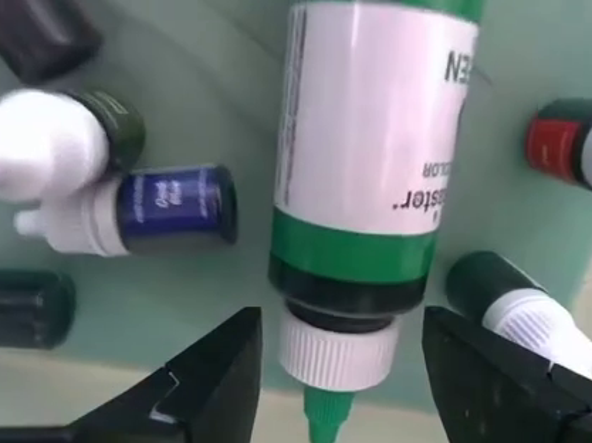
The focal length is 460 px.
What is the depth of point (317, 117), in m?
0.080
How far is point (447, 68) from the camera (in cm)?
7.8
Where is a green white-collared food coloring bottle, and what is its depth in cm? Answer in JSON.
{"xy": [378, 57], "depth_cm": 7.4}
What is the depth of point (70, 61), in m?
0.092
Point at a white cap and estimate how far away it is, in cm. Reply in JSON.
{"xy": [29, 149], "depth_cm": 7.0}
